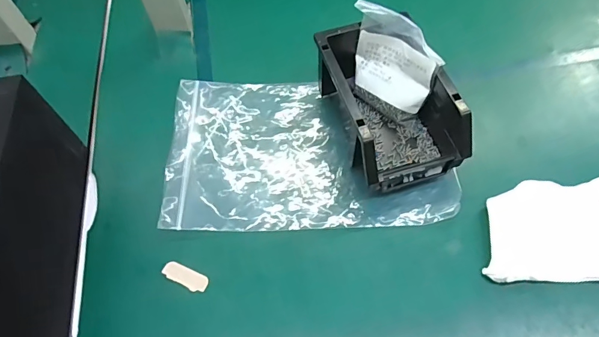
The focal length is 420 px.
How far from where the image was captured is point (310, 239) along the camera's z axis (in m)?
0.377

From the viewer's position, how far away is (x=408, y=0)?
539 mm

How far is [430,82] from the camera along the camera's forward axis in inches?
15.35

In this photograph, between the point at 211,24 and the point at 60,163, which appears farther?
the point at 211,24

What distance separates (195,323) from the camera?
347 mm

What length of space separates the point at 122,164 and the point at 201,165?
0.081 m

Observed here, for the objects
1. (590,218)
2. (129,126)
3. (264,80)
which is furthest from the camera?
(264,80)

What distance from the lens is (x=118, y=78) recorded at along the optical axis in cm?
46.9

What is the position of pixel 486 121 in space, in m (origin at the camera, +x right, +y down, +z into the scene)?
(0.194, -0.048, 0.434)

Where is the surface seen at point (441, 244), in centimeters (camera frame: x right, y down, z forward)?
(12.6, 6.7, 37.1)

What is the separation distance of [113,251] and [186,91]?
0.182 metres

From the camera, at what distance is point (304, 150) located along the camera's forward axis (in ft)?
1.406

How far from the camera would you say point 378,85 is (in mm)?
427

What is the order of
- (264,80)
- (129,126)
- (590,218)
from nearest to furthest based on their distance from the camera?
(590,218) → (129,126) → (264,80)

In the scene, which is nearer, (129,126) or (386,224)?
(386,224)

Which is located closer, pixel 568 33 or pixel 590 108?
pixel 590 108

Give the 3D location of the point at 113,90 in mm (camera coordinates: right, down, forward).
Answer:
(-207, -86, 464)

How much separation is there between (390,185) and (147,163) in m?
0.240

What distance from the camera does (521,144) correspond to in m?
0.428

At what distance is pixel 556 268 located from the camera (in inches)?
13.83

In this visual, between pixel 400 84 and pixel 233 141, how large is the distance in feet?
0.585

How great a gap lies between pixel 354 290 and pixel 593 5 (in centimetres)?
48.9

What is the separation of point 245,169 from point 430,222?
0.599ft
